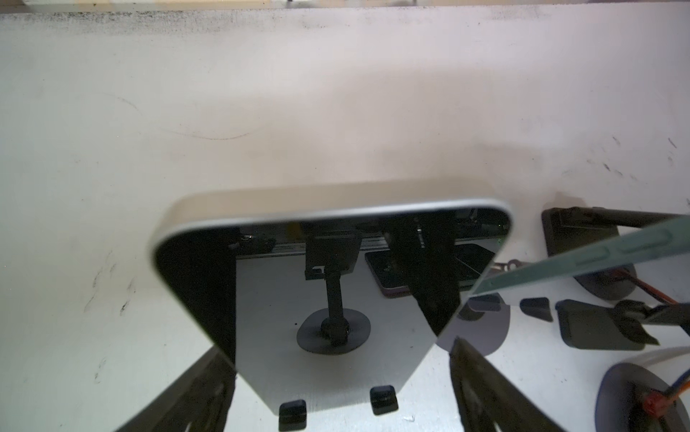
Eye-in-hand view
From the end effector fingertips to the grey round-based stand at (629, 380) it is 10.8 in.
